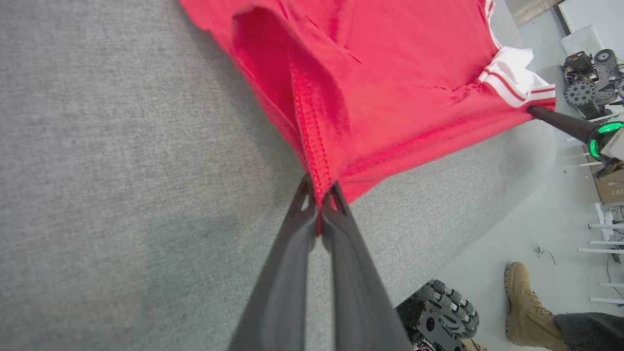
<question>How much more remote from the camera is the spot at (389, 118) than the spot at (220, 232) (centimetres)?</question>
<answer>Close to 6.4 centimeters.</answer>
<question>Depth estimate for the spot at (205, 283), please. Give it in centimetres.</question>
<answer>It's 11.7 centimeters away.</answer>
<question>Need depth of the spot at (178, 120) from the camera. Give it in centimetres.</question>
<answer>11.8 centimeters from the camera.</answer>
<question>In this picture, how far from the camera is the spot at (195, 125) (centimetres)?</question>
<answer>12.2 centimeters or so.</answer>
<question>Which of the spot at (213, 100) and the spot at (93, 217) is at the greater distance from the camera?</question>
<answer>The spot at (213, 100) is further away.</answer>
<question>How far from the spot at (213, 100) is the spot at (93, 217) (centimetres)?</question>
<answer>Around 7.6 centimeters, point to point.</answer>
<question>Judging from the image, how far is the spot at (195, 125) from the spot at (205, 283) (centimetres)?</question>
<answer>Just about 8.1 centimeters.</answer>
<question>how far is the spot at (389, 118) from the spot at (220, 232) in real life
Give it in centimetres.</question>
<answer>Looks like 14.6 centimeters.</answer>
